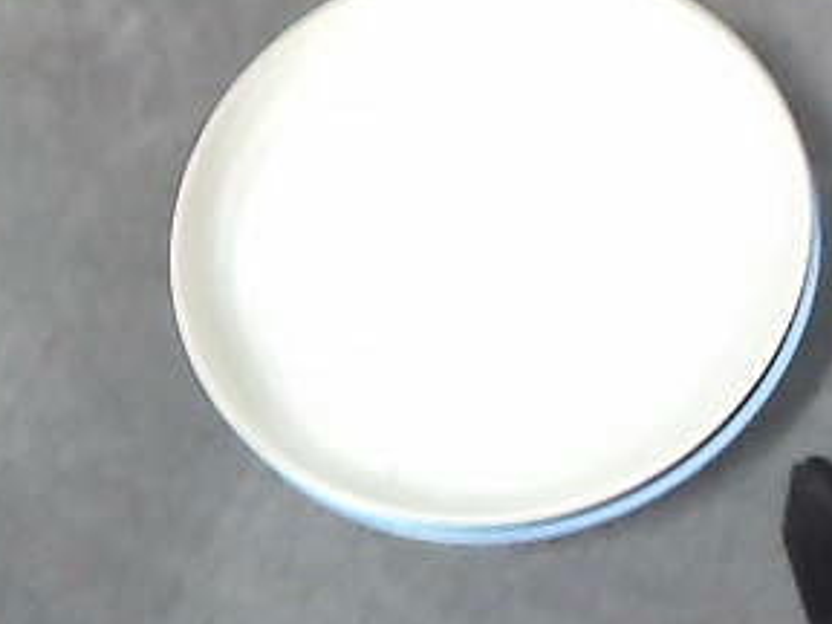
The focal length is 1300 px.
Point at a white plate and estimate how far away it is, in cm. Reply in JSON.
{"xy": [498, 238], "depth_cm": 43.8}
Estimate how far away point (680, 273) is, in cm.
41.2
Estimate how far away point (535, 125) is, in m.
0.46
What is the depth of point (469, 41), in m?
0.47
